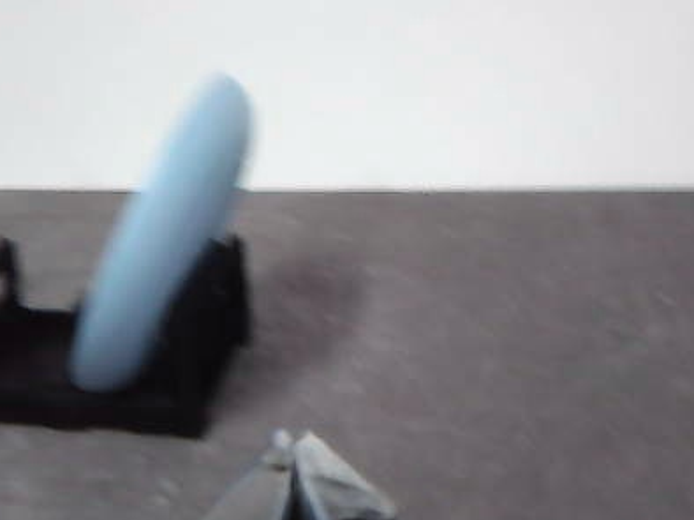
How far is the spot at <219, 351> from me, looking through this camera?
Close to 48.4 cm.

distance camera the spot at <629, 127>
Somewhere near 74.4 cm.

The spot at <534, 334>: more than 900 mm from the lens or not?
nope

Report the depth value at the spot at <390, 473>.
Depth: 40.7 cm.

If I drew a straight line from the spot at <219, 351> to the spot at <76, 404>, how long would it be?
Roughly 9.0 cm in a straight line.

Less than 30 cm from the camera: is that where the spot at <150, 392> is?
nope

